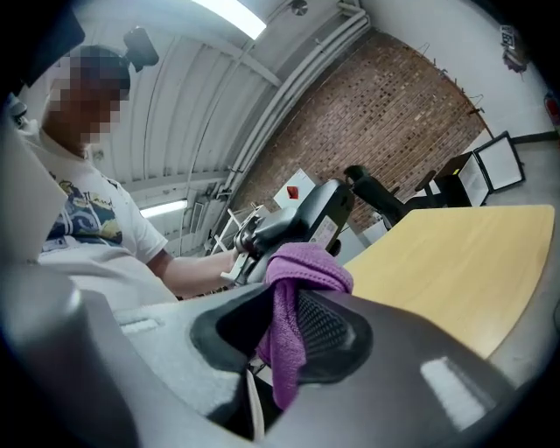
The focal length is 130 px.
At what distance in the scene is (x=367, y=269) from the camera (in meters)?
0.437

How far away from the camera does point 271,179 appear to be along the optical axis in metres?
2.240

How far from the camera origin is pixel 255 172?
93.51 inches

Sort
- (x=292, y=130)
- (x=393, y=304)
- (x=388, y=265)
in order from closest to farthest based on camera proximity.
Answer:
(x=393, y=304) < (x=388, y=265) < (x=292, y=130)

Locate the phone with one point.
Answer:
[301, 215]

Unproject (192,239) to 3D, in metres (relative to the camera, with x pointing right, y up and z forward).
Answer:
(-2.832, -0.513, 3.672)

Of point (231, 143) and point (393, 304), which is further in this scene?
point (231, 143)

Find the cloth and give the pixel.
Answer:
[294,289]

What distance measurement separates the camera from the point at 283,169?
81.35 inches

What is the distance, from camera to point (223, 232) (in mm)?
2400

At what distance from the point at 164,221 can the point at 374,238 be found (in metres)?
3.853

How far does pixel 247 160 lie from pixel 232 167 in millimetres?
277

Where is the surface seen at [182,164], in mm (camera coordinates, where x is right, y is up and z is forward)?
(-1518, 883, 1639)

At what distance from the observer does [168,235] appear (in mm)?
2679

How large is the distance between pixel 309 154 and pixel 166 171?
83.30 inches

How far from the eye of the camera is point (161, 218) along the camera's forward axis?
7.000 ft

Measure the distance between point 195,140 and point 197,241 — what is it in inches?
137.15

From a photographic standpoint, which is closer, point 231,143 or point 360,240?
point 360,240

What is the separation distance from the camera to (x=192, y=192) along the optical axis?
230.1 cm
